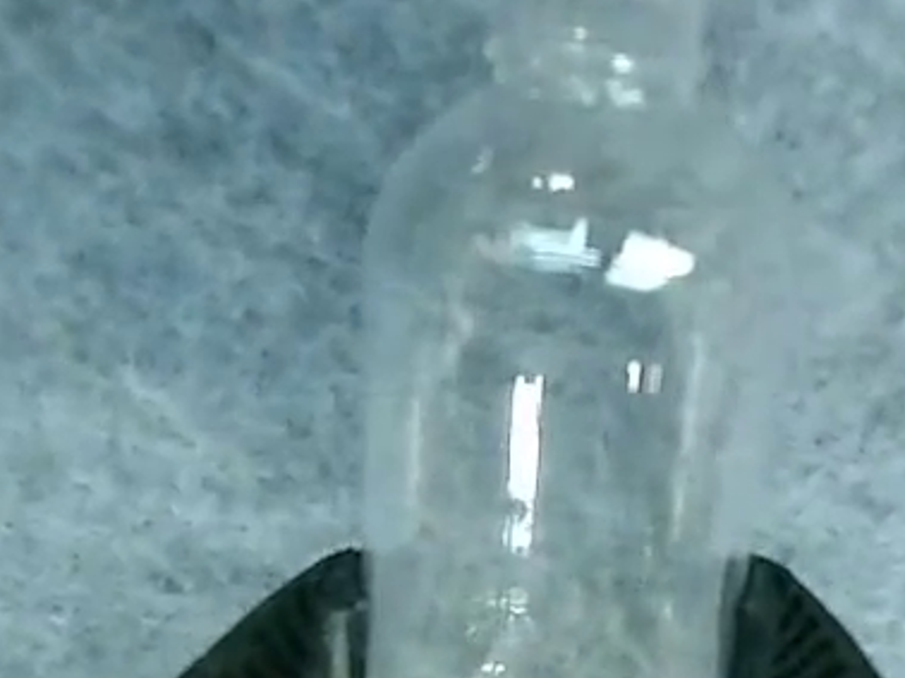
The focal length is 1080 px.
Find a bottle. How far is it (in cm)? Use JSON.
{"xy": [554, 279], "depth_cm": 11.5}
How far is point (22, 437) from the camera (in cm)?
13.7
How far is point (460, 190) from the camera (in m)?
0.113
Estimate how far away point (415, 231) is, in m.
0.117
